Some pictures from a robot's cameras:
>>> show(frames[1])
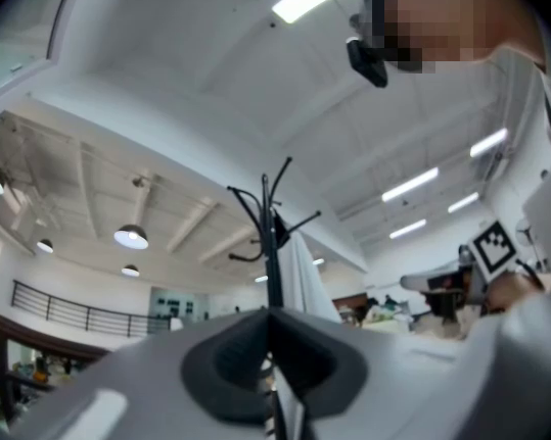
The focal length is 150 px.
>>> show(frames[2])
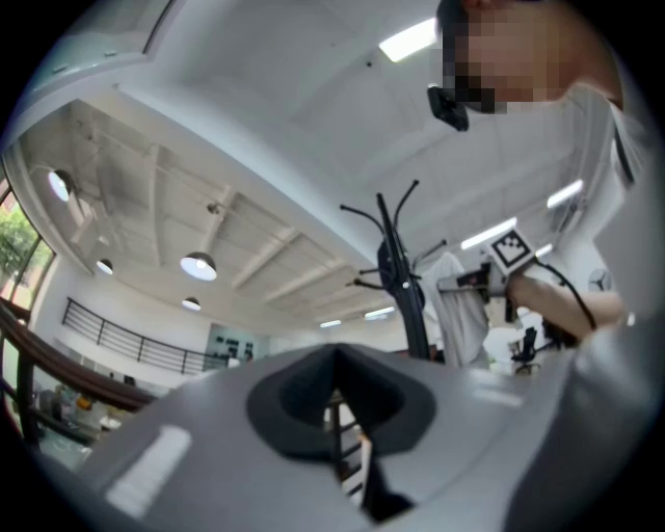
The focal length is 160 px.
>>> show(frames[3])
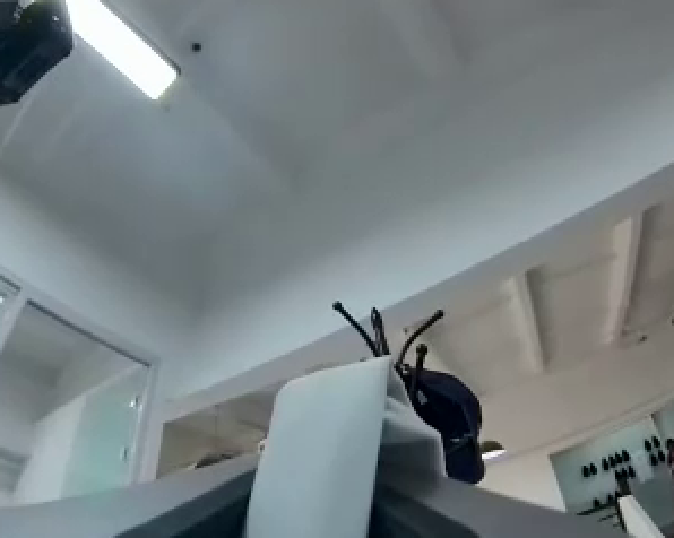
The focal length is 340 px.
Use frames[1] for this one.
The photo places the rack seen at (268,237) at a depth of 0.50 m.
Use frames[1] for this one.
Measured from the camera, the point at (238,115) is 2.10 m away.
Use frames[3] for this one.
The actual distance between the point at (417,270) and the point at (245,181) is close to 1.67 m.
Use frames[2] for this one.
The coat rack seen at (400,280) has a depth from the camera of 0.39 m.
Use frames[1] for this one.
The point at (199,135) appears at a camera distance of 1.31 m.
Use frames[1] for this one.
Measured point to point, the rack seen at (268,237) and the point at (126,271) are 5.13 m apart.
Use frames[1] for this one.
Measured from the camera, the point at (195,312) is 5.93 m away.
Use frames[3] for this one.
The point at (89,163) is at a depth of 2.24 m.
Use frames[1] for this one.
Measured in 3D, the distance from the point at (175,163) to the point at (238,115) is 1.66 m.
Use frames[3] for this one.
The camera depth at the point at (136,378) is 1.94 m.
